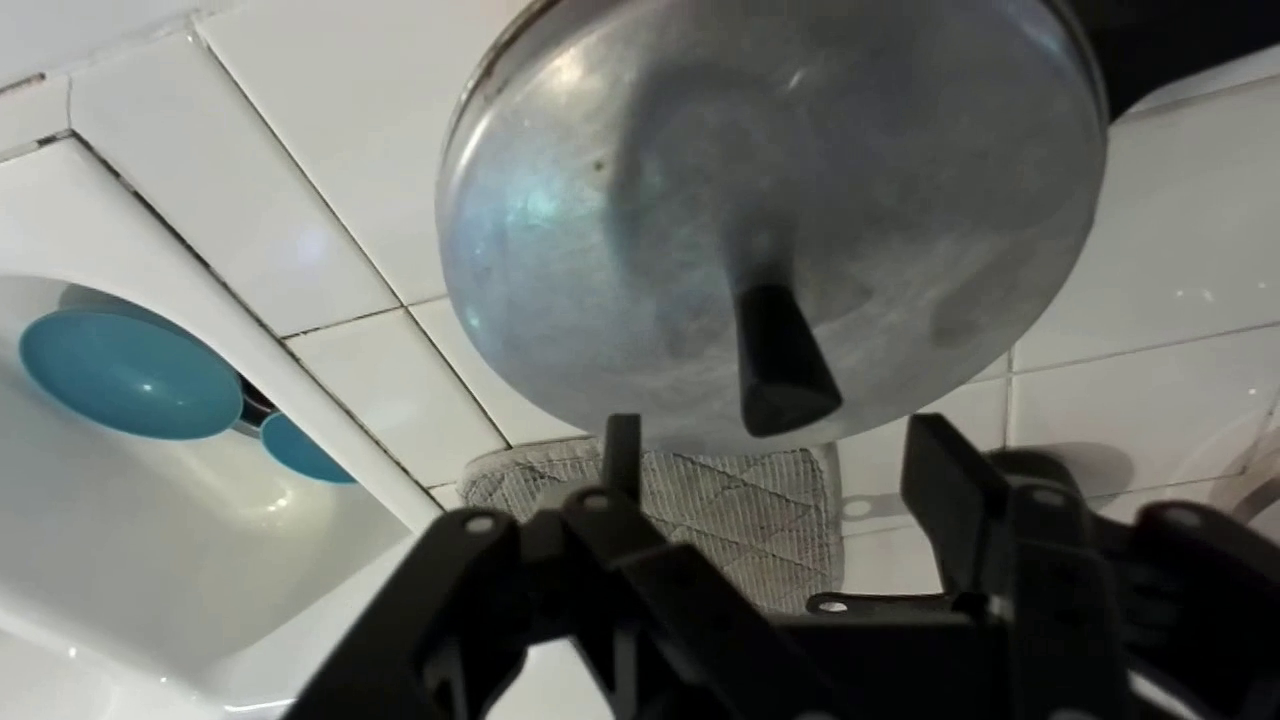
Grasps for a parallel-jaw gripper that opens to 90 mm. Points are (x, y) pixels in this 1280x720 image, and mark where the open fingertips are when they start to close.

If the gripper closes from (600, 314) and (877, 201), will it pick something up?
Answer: No

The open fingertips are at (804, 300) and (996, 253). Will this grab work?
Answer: No

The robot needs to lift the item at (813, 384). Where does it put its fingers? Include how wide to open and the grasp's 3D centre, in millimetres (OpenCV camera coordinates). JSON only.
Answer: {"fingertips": [[689, 345], [866, 301]], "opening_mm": 42, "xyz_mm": [31, -10, 173]}

